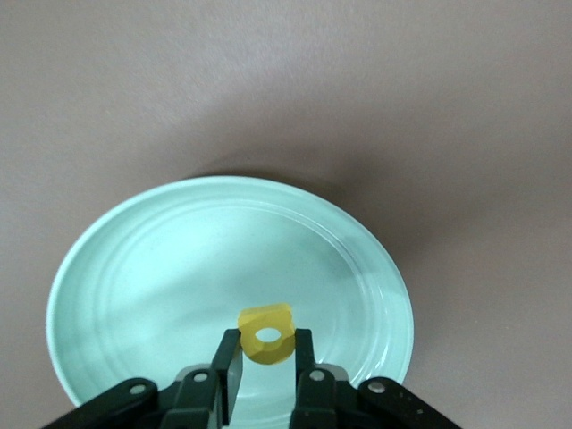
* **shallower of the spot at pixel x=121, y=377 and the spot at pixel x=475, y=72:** The spot at pixel x=475, y=72
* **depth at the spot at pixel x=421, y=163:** 7.4 in
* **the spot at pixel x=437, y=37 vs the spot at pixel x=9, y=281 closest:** The spot at pixel x=437, y=37
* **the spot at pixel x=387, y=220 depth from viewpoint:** 7.7 in
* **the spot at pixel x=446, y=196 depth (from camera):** 7.6 in
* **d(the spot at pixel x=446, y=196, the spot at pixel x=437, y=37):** 3.2 in
